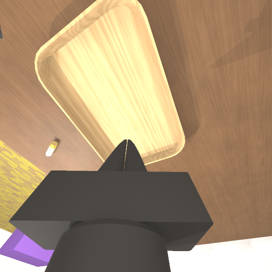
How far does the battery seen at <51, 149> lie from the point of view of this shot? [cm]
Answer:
28.5cm
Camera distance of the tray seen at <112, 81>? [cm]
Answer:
20.8cm
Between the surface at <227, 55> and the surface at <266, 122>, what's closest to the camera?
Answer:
the surface at <227, 55>
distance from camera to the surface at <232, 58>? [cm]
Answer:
18.4cm
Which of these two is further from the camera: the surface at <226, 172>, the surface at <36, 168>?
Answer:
the surface at <36, 168>
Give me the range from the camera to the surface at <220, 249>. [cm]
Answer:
51.1cm
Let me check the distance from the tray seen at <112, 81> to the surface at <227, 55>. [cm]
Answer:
19.9cm
